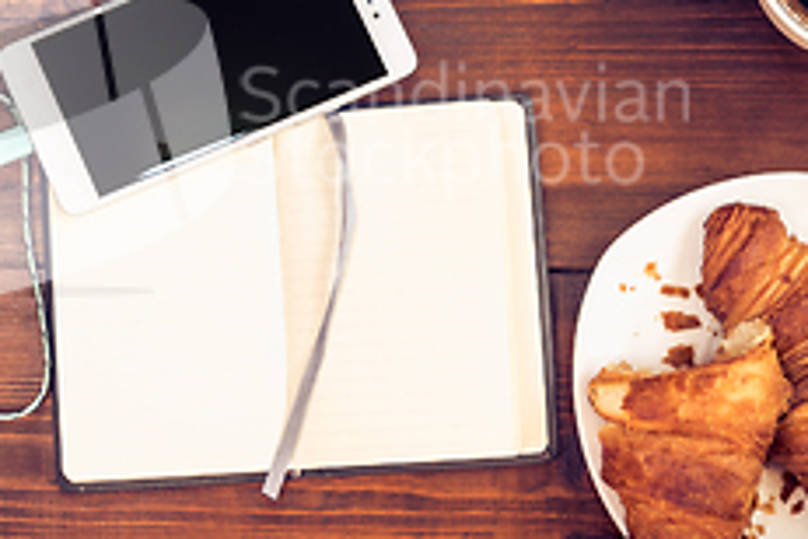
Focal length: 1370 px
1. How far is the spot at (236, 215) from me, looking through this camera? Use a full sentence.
From the viewpoint of this photo, the spot at (236, 215) is 55.0 centimeters away.
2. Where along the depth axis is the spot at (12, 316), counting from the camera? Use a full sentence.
The distance from the camera to the spot at (12, 316) is 55.3 centimeters.
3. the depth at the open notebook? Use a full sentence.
The scene depth at the open notebook is 54.8 centimeters.
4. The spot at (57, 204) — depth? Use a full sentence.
The camera's distance to the spot at (57, 204) comes out to 54.6 centimeters.
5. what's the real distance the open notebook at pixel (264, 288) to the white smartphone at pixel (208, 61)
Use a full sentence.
The estimated distance from the white smartphone at pixel (208, 61) to the open notebook at pixel (264, 288) is 9.4 centimeters.
